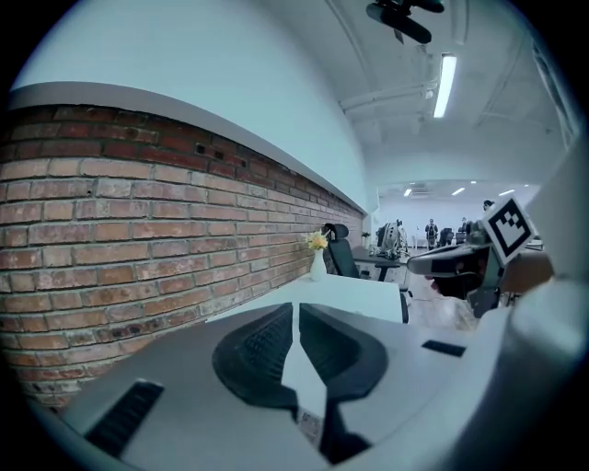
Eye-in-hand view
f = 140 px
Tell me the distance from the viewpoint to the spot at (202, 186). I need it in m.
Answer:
0.43
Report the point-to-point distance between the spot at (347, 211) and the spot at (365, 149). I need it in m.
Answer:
2.31
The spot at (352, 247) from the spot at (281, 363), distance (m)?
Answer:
2.30
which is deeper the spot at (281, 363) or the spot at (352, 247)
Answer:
spot at (352, 247)
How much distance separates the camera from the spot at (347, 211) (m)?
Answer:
1.90
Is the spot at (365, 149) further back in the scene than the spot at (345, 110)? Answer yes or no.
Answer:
Yes.
